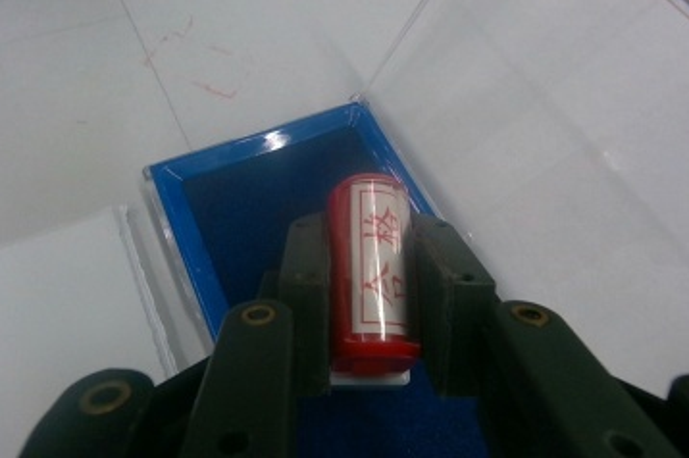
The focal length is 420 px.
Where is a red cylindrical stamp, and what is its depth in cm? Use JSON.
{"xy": [374, 347], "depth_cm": 7.9}
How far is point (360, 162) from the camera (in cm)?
15.3
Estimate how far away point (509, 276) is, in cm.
15.8
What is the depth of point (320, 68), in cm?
19.1
